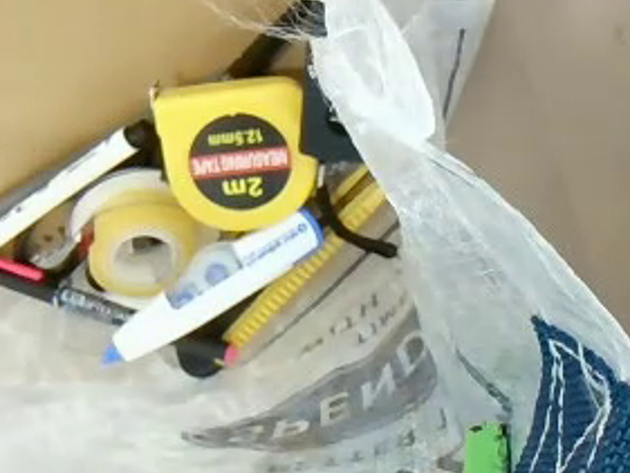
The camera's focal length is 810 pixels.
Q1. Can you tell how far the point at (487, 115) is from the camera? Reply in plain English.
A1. Its depth is about 13.4 inches.

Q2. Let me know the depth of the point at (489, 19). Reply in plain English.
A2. 13.1 inches, roughly.

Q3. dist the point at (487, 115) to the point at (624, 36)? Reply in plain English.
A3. It comes to 2.7 inches.

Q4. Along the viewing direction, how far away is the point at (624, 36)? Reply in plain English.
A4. Somewhere near 12.7 inches.

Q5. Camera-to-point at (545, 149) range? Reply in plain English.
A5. Somewhere near 13.3 inches.

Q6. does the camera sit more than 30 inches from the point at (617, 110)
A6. no

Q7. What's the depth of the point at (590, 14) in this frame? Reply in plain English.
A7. 12.7 inches, roughly.

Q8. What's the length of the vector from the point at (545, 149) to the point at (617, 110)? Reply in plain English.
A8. 1.4 inches or so.

